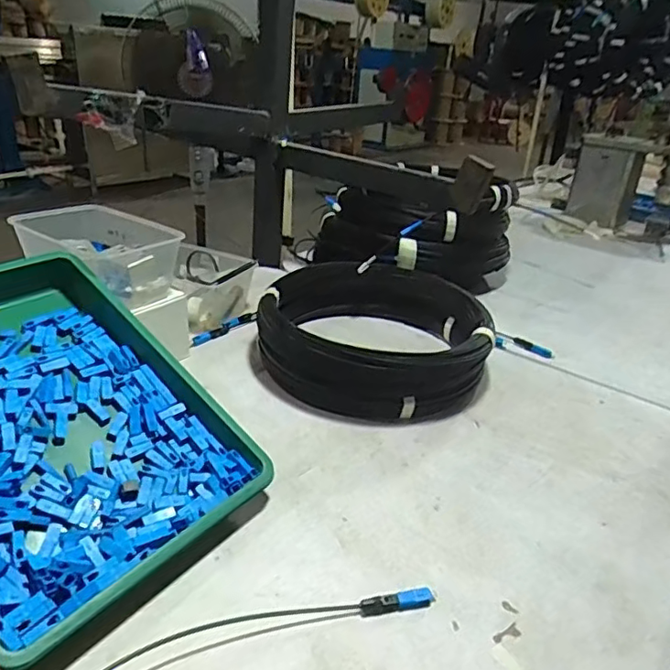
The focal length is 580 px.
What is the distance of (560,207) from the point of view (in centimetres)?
155.7

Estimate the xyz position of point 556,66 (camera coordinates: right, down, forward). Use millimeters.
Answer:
(751, -912, 1959)

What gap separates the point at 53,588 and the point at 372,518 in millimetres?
246

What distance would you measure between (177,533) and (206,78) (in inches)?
59.52

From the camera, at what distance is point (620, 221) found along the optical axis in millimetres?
1415

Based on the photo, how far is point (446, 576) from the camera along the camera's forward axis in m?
0.44

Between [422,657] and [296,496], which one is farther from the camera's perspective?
[296,496]

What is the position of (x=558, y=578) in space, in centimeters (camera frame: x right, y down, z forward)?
(17.3, 18.8, 44.6)

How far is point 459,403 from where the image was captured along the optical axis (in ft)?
2.15

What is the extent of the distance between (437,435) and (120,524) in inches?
12.45

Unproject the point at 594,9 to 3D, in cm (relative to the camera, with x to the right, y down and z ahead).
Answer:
(80.8, -101.3, 179.6)

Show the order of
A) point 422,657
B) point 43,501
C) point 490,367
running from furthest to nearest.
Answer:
point 490,367
point 43,501
point 422,657

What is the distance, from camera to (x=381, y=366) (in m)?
0.59

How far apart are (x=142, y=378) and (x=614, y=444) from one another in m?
0.48

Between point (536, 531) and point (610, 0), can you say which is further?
point (610, 0)

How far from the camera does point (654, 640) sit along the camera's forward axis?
40.5 cm

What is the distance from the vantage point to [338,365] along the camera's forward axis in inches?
23.67

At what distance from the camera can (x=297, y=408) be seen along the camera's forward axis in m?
0.63

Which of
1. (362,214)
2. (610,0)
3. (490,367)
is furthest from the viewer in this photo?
(610,0)

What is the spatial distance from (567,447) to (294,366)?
0.30 meters

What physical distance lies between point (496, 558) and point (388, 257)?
1.756 ft

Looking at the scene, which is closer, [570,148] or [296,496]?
[296,496]

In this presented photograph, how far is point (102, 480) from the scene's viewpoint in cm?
45.7
